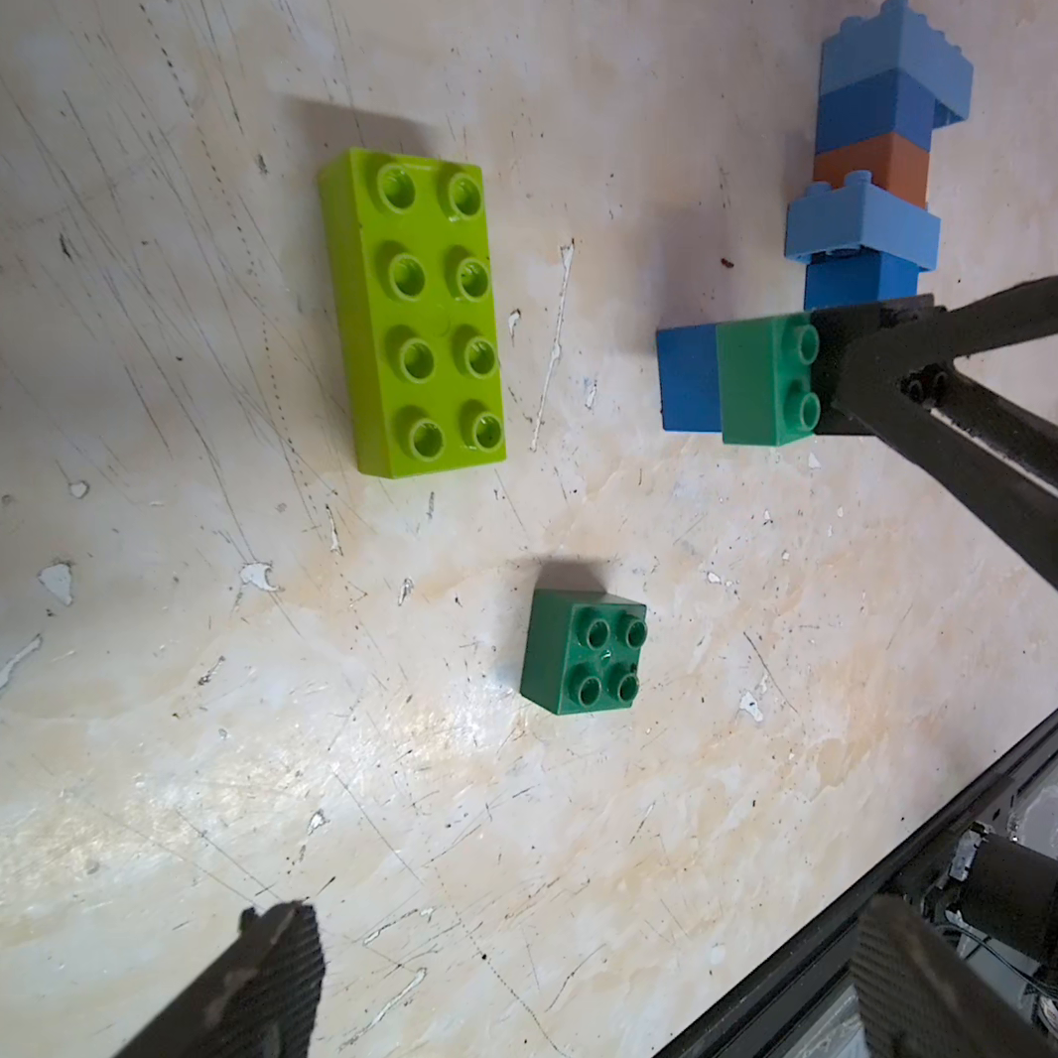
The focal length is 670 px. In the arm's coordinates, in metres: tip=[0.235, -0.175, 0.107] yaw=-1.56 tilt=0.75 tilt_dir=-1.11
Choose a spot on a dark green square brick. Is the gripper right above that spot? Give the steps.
Dark green square brick: pixel (585, 649)
Going straight down, the gripper lands at: (332, 730)
Error right in the image ~ 0.068 m
Error up in the image ~ 0.011 m
Image right, in the arm's axes = (cos(yaw), sin(yaw)) = (cos(-1.56), sin(-1.56)) = (0.011, -1.000)
Image up, in the arm's axes = (-sin(yaw), cos(yaw)) = (1.000, 0.011)
Move = error right * image right + error up * image up = 0.068 * (0.011, -1.000) + 0.011 * (1.000, 0.011) = (0.012, -0.068) m
Target = tip + move = (0.235, -0.175) + (0.012, -0.068) = (0.247, -0.243) m
Length of the move = sqrt(0.012**2 + (-0.068)**2) = 0.069 m
Lined up (within 0.02 m)? 0.069 >= 0.02, so no
